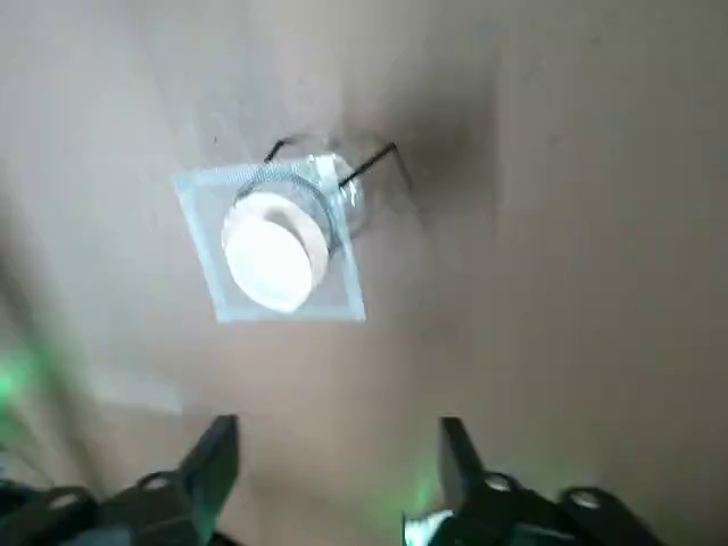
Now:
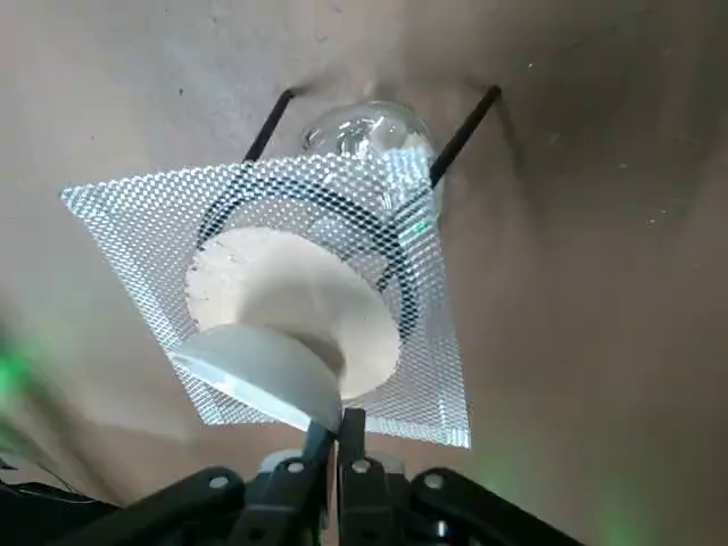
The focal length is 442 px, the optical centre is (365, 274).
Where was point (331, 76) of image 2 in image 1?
[305, 134]
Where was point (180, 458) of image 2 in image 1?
[170, 437]
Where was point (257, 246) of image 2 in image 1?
[265, 204]
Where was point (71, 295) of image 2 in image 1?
[108, 282]
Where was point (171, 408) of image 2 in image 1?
[170, 383]
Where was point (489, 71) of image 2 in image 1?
[389, 134]
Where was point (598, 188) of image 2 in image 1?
[453, 199]
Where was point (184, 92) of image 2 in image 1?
[218, 140]
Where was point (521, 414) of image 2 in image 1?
[430, 364]
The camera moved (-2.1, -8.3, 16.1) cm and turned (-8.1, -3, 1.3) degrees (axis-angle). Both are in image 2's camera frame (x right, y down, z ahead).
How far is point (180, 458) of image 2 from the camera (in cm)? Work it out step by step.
Match in image 1: (170, 437)
Lens distortion: small
Corrected for the turn = (170, 437) rotated by (8.1, 3, -1.3) degrees = (207, 370)
Shift in y = 370 - 458 = -88 px
Pixels from centre = 370 - 274 = 96 px
Depth = (focal length · move down - pixels from centre · move ahead) / shift = (442 · (-8.3) - 96 · 16.1) / (-88) = (-3668.6 - 1545.6) / (-88) = -5214.2 / (-88) = 59.3 cm
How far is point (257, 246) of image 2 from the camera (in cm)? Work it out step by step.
Match in image 1: (265, 204)
Lens distortion: small
Corrected for the turn = (265, 204) rotated by (8.1, 3, -1.3) degrees = (284, 141)
Shift in y = 141 - 246 = -105 px
Pixels from centre = 141 - 274 = -133 px
Depth = (focal length · move down - pixels from centre · move ahead) / shift = (442 · (-8.3) - (-133) · 16.1) / (-105) = (-3668.6 - (-2141.3)) / (-105) = -1527.3 / (-105) = 14.5 cm
